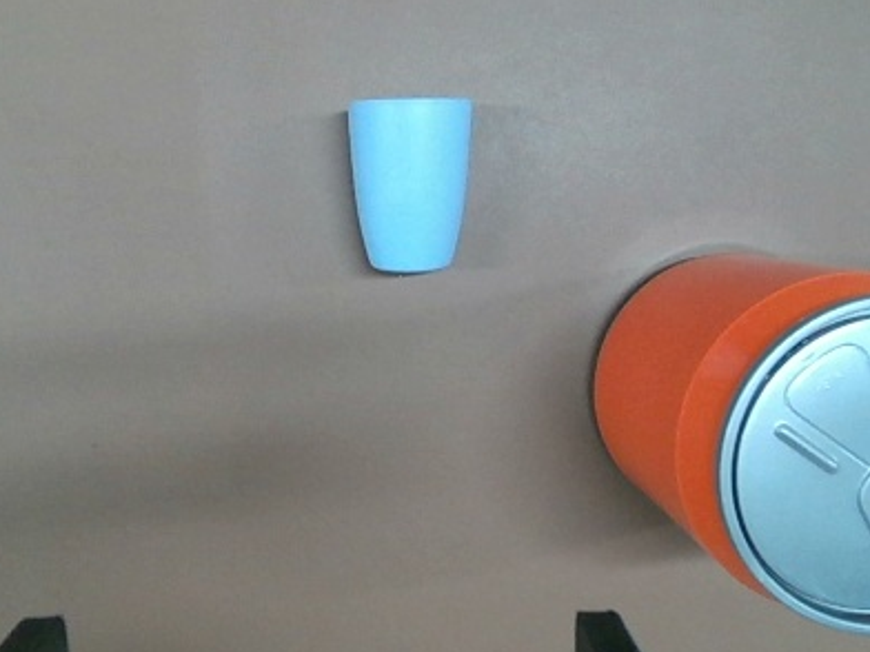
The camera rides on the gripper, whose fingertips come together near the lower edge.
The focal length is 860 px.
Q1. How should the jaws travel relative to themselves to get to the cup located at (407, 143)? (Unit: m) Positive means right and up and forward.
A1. (0.030, 0.121, 0.370)

